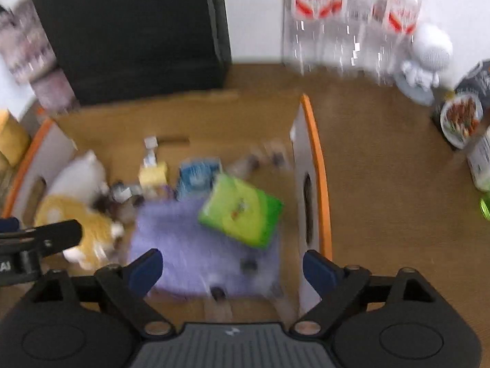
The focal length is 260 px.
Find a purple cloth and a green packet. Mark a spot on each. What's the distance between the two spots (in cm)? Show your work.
Purple cloth: at (178, 240), depth ≈ 23.0 cm
Green packet: at (240, 212), depth ≈ 22.3 cm
Difference across the image ≈ 6.2 cm
Depth difference = 23.0 − 22.3 = 0.7 cm
Distance = √(difference across the image² + depth difference²) = √(6.2² + 0.7²) = 6.2 cm
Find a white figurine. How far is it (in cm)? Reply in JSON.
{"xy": [428, 55], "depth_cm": 25.8}
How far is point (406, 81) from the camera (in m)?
0.34
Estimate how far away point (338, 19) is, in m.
0.27
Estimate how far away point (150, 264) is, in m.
0.12
